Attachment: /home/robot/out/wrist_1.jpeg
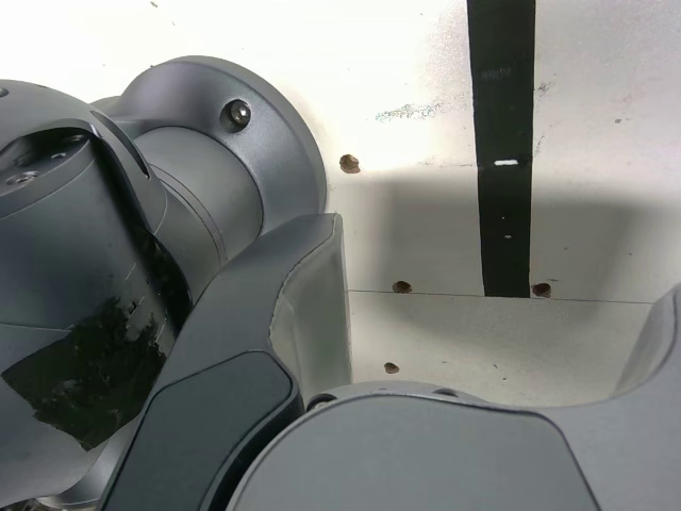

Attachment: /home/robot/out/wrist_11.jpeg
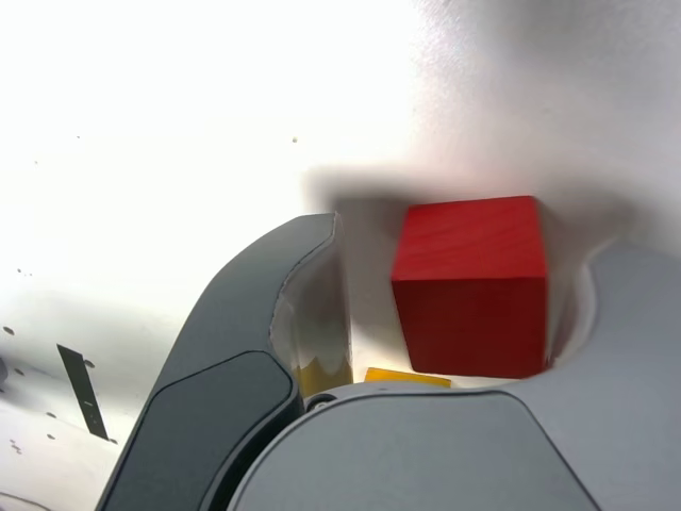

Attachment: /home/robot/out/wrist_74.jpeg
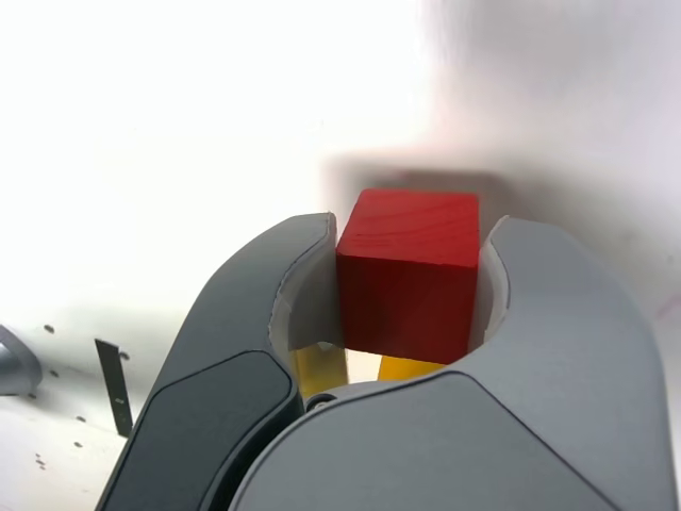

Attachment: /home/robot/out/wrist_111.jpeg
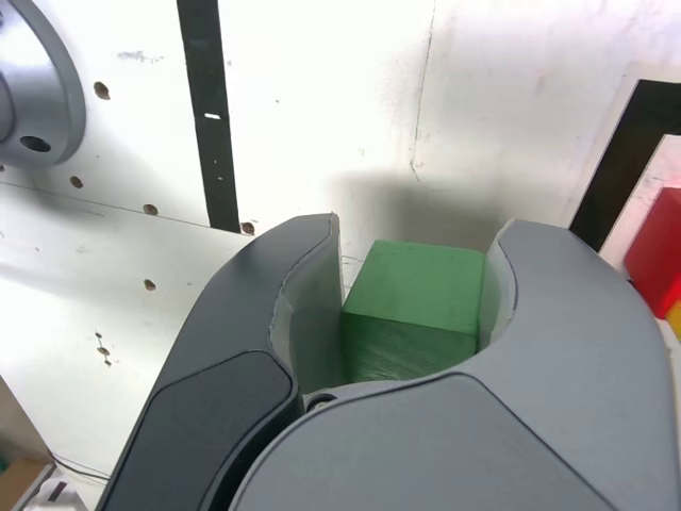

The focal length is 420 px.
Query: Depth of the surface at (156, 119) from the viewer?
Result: 21.7 cm
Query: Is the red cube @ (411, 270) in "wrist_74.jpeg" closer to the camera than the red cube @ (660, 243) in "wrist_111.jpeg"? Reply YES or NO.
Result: YES
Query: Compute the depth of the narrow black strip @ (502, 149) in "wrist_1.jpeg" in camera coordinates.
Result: 15.6 cm
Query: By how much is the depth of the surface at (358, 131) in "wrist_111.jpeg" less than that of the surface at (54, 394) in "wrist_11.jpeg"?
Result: 15.9 cm
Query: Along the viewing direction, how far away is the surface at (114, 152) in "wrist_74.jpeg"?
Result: 20.9 cm
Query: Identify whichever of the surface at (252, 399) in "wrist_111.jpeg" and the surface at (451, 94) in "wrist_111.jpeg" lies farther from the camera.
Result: The surface at (451, 94) in "wrist_111.jpeg"
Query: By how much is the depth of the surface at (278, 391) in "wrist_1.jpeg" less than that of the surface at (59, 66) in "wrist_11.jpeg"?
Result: 8.2 cm
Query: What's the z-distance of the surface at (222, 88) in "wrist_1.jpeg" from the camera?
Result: 16.1 cm
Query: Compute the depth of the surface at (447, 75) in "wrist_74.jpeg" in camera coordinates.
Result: 15.1 cm
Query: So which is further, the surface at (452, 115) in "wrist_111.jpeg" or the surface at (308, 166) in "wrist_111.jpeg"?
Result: The surface at (308, 166) in "wrist_111.jpeg"
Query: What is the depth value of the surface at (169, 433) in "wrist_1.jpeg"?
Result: 6.4 cm
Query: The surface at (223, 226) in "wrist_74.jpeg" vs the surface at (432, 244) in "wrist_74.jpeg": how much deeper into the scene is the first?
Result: 10.1 cm
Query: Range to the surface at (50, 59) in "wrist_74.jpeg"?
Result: 18.8 cm
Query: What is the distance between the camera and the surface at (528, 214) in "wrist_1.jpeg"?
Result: 16.8 cm
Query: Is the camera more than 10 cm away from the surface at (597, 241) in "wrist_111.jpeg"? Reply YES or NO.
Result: YES
